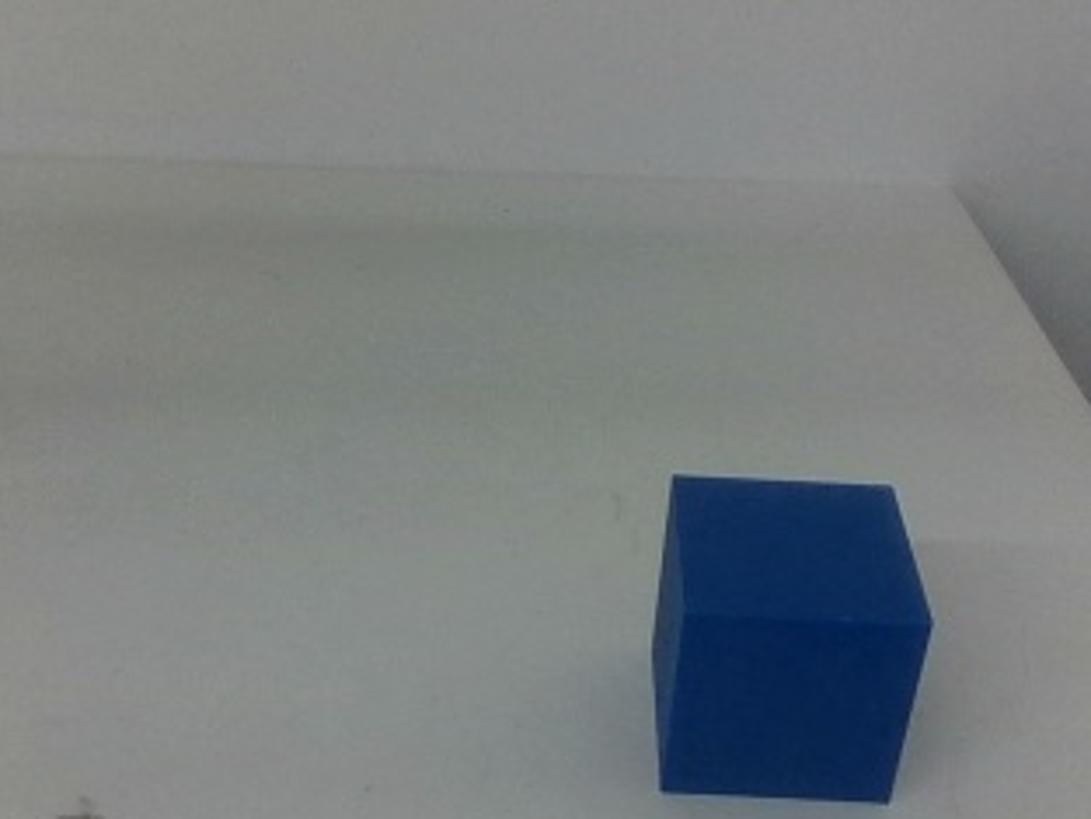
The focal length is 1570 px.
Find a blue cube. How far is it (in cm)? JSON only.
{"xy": [792, 632], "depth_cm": 30.6}
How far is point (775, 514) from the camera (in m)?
0.334
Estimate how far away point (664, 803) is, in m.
0.331
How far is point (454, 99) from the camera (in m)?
0.599
